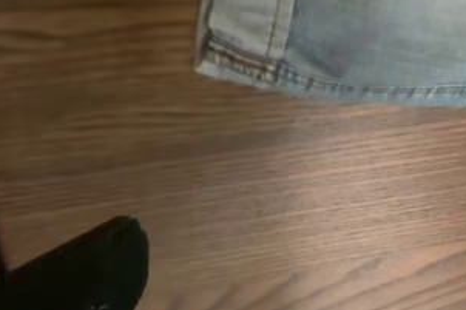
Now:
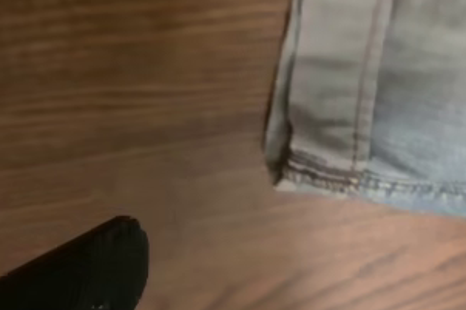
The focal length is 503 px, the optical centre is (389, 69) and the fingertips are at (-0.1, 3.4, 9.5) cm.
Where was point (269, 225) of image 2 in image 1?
[270, 230]
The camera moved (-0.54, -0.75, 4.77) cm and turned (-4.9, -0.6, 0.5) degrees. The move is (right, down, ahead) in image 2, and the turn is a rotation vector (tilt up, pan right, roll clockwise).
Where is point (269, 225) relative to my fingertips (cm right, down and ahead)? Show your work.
Match in image 1: (270, 230)
Lens distortion: small
Without the rotation = (270, 230) rotated by (4.9, 0.6, -0.5) degrees = (279, 184)
Parallax in y = 184 - 225 = -41 px
Pixels from centre = 184 - 69 = 115 px
Depth = (focal length × move down - pixels from centre × move ahead) / parallax = (503 × (-0.75) - 115 × 4.77) / (-41) = (-377.25 - 548.55) / (-41) = -925.8 / (-41) = 22.6 cm
Right of the camera = (x - centre x) × depth / focal length = (269 - 389) × 22.6 / 503 = -5.4 cm
Down from the camera = (y - centre y) × depth / focal length = (225 - 69) × 22.6 / 503 = 7.0 cm
Offset = (right, down, depth) - fingertips = (-5.4, 7.0, 22.6) - (-0.1, 3.4, 9.5) = (-5.3, 3.6, 13.1) cm
Between the fingers? no
